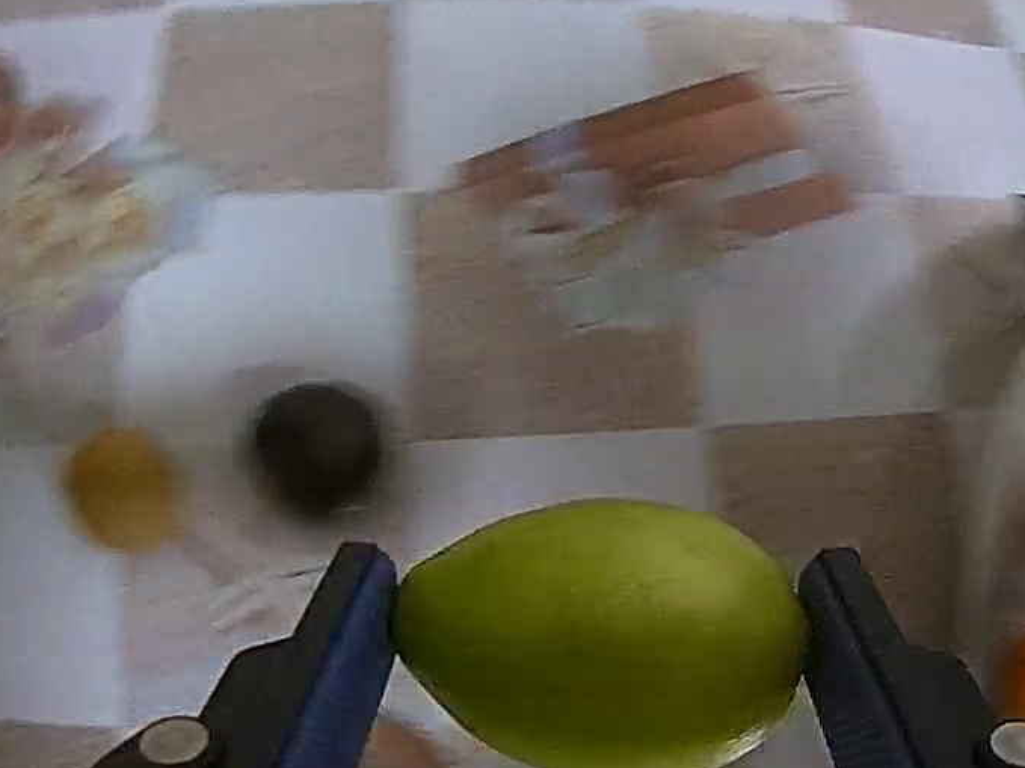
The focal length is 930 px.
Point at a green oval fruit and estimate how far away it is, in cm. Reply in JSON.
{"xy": [600, 642], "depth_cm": 10.3}
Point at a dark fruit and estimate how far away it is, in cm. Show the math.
Location: (314, 438)
Edges: (294, 387), (347, 505)
Size in the image = sqrt((347 - 294)^2 + (505 - 387)^2) = 129 px
Real size: about 2.6 cm
Distance = focal length * real size / size in the image = 930 * 2.6 / 129 = 18.7 cm
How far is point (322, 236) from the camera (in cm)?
21.2
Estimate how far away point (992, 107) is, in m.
0.269
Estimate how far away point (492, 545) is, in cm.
11.3
